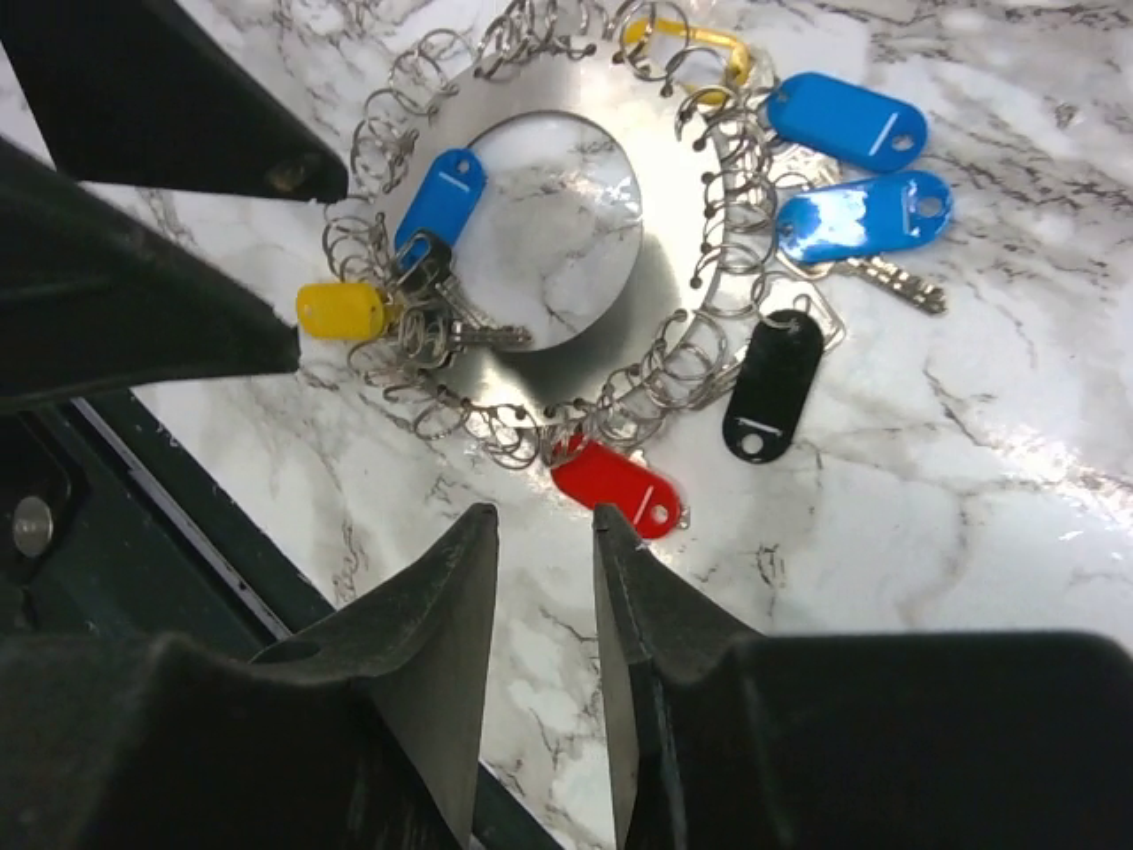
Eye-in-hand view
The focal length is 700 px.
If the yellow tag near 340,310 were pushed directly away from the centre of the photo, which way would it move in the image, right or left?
left
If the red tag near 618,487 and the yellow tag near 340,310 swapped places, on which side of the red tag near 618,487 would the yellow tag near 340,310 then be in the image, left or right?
right
